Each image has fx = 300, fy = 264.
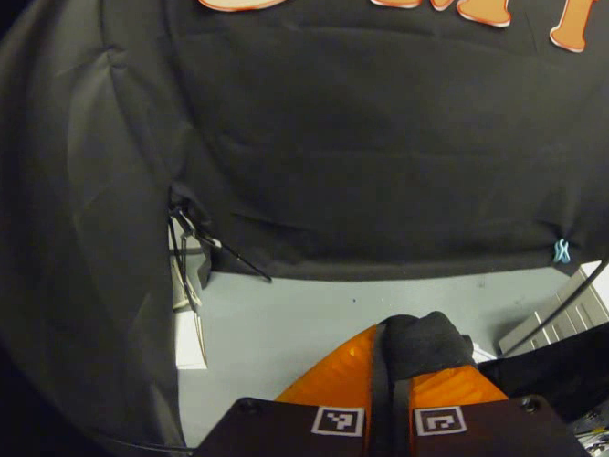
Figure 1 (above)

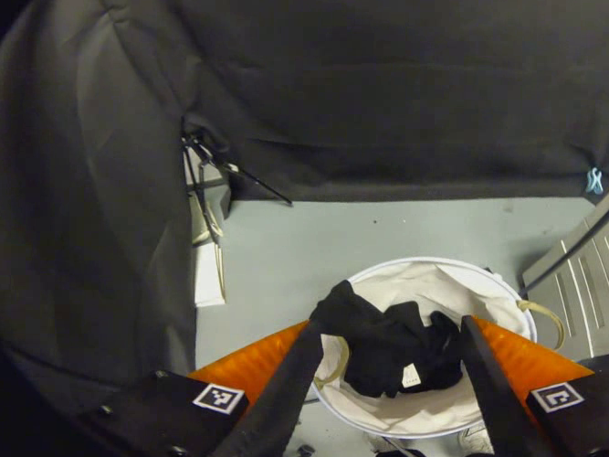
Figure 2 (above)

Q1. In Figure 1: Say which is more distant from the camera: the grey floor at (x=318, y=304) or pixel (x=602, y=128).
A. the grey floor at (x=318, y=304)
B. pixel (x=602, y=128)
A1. A.

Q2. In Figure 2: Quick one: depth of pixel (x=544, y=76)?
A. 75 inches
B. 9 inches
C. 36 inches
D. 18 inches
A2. D.

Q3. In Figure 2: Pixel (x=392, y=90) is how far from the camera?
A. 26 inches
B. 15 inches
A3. A.

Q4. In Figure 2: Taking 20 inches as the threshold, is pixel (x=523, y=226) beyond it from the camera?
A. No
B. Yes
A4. B.

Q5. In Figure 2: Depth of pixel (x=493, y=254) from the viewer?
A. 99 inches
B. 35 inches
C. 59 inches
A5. B.

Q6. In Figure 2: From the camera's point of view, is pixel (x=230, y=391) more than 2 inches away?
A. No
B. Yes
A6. B.

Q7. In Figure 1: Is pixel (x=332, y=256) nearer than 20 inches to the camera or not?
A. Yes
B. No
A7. B.

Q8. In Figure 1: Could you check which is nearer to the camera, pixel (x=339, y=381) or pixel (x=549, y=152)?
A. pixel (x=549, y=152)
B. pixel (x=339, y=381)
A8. B.

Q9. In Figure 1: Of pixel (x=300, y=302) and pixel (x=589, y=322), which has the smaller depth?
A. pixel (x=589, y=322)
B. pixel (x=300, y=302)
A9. A.

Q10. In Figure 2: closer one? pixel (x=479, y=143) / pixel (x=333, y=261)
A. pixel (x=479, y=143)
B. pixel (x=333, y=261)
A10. A.

